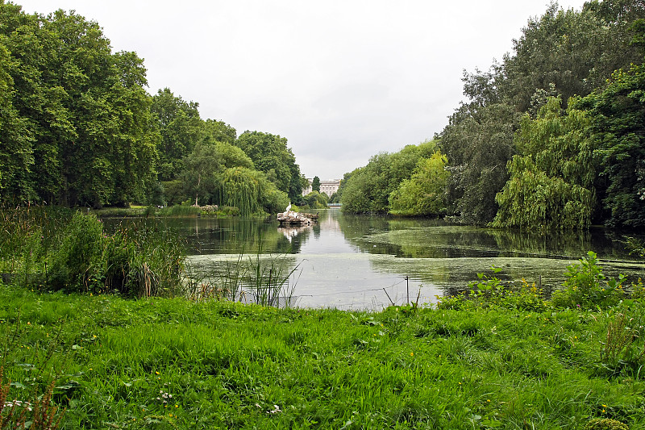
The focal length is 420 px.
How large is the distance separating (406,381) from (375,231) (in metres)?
24.8

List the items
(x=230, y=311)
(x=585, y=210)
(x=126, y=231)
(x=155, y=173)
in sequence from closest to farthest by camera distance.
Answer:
(x=230, y=311) < (x=126, y=231) < (x=585, y=210) < (x=155, y=173)

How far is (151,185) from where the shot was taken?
4266 cm

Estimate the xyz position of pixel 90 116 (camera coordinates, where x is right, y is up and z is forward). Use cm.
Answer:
(-1604, 681, 2880)

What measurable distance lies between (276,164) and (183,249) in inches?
2447

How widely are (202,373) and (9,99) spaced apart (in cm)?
2572

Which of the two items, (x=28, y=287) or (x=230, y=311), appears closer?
(x=230, y=311)

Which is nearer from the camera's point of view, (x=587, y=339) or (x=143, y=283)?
(x=587, y=339)

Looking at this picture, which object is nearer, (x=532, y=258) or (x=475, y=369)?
(x=475, y=369)

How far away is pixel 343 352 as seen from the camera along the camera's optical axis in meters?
3.53

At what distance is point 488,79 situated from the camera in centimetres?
3638

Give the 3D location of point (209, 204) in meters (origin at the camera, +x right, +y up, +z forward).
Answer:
(-13.14, 1.22, 48.25)

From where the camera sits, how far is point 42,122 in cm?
2642

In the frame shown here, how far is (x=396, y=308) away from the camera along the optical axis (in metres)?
5.32

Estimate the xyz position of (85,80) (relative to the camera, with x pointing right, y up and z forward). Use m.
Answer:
(-16.63, 9.46, 29.23)

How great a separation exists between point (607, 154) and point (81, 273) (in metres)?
20.7

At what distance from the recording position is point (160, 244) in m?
8.89

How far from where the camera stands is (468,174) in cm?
2809

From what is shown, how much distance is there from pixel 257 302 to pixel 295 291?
212 centimetres

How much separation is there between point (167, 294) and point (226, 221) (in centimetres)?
2979

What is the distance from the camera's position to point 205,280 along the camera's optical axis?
32.3 ft

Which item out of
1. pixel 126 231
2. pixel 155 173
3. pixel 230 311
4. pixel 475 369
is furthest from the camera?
pixel 155 173

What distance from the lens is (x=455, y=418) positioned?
259 centimetres
